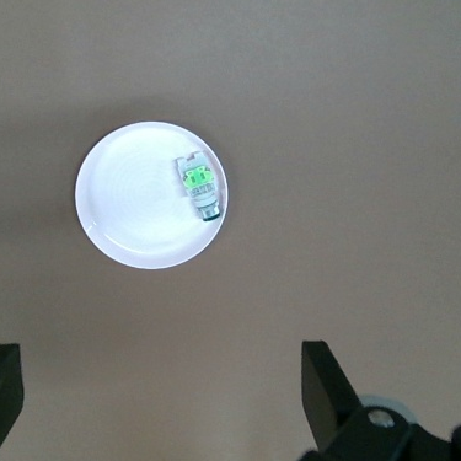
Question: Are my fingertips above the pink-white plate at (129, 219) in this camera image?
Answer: no

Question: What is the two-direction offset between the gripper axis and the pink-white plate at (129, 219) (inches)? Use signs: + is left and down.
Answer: 2.5, 1.6

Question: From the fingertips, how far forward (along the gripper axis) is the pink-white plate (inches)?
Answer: 16.9

